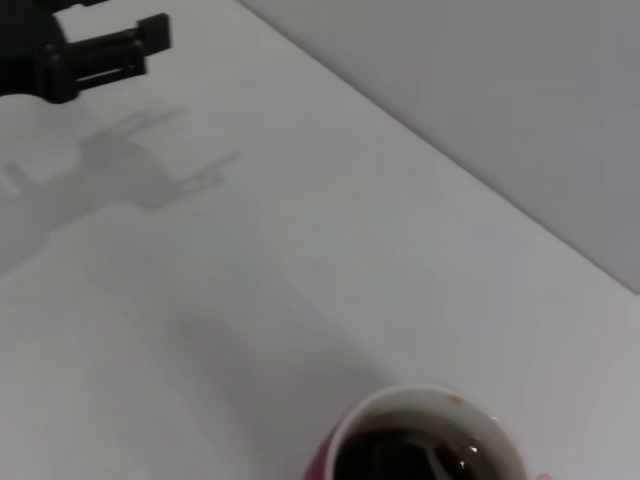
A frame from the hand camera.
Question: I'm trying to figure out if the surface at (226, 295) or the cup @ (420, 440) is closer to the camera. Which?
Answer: cup @ (420, 440)

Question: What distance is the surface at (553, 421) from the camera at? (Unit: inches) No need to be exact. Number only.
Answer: 13

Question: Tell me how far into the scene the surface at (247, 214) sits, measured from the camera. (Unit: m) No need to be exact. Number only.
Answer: 0.41

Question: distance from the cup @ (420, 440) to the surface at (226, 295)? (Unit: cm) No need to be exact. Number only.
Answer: 16

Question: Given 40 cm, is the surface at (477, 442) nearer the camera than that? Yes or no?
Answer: Yes.

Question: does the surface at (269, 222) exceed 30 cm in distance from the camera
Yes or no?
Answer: Yes.

